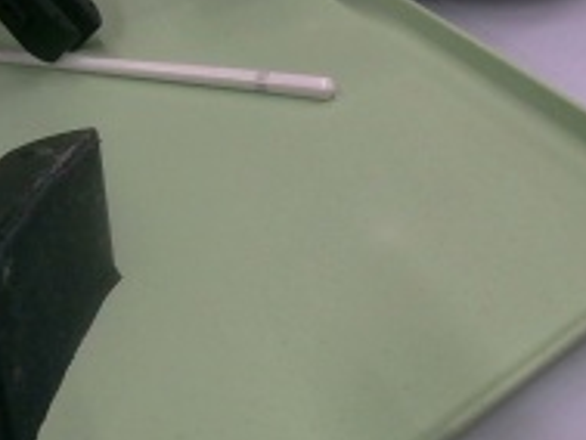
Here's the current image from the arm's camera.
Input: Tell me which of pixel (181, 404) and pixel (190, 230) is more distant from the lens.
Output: Pixel (190, 230)
